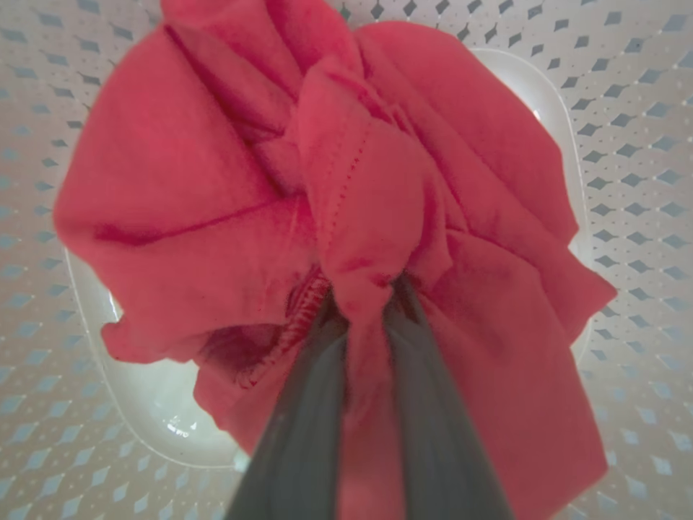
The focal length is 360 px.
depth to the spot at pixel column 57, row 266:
0.173 m
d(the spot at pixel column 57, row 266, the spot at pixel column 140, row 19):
0.119 m
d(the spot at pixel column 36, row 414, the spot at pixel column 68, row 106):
0.127 m
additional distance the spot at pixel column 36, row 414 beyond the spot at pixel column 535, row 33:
0.025 m
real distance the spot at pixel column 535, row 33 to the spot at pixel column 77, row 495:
0.268 m
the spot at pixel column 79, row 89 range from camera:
0.141 m
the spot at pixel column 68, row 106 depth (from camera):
0.146 m
